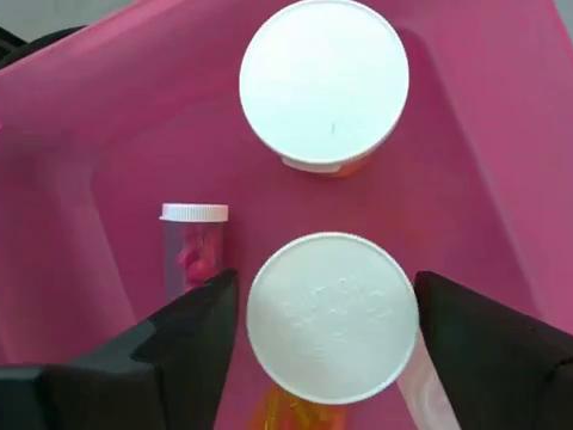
Given the spot at pixel (369, 143) and the spot at pixel (518, 215), return the one closer to the camera.
The spot at pixel (369, 143)
Given the spot at pixel (394, 361) and the spot at pixel (63, 301), return the one closer to the camera.
The spot at pixel (394, 361)
Given the small vial near (192, 244) and the white-capped orange bottle near (333, 317), return the one closer to the camera.
The white-capped orange bottle
Tell me the distance from the camera to the spot at pixel (250, 186).
17.5 cm
Tell me how far it is between the spot at pixel (394, 361) and the white-capped orange bottle near (333, 317).
1.8 cm
